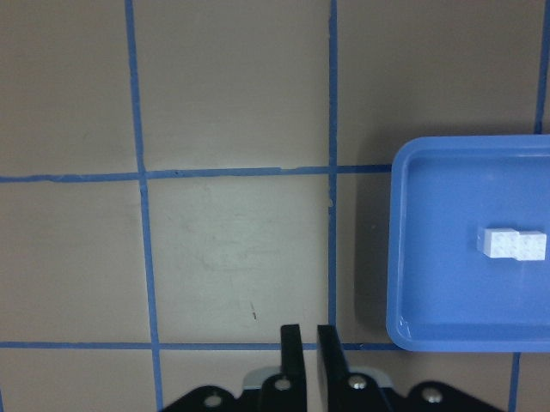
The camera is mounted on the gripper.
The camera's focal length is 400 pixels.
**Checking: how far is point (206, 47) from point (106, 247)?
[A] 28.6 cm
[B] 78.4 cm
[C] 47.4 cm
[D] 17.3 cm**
[A]

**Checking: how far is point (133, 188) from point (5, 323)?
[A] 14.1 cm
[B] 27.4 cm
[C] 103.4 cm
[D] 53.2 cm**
[B]

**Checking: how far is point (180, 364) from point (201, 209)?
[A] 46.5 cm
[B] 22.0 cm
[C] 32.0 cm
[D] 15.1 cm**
[B]

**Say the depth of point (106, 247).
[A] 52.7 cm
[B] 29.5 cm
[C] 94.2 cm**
[A]

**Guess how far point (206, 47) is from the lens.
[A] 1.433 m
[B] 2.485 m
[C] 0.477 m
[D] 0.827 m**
[C]

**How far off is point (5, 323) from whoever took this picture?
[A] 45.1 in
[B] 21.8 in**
[B]

